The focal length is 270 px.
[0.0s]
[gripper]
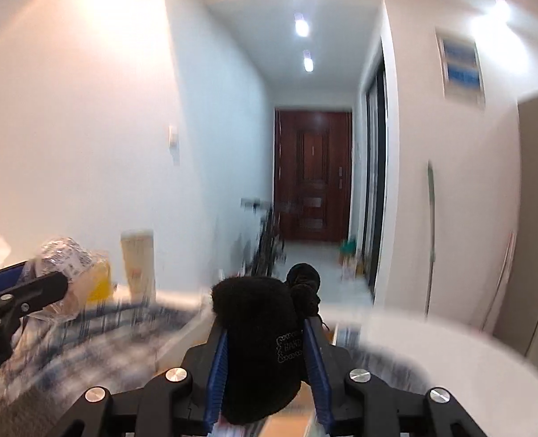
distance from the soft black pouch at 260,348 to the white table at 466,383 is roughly 43 centimeters
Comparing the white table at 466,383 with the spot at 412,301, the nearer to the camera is the white table at 466,383.
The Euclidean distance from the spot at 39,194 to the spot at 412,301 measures 192 centimeters.
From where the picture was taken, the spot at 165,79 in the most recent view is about 128 centimeters away.
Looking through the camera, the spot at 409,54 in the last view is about 132 centimeters away.
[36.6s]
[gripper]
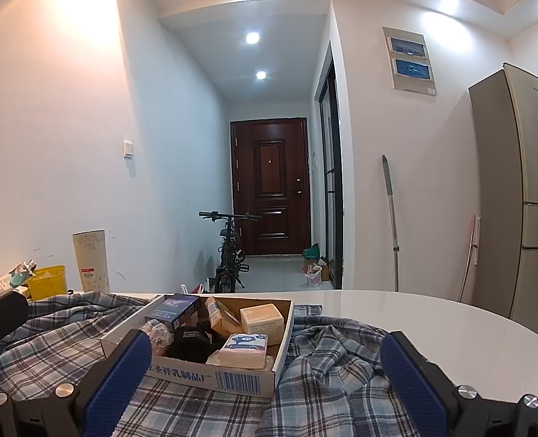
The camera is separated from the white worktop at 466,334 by 33 centimeters.
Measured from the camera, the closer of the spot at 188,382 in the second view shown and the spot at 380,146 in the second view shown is the spot at 188,382 in the second view shown.
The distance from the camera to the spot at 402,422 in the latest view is 18 centimeters.
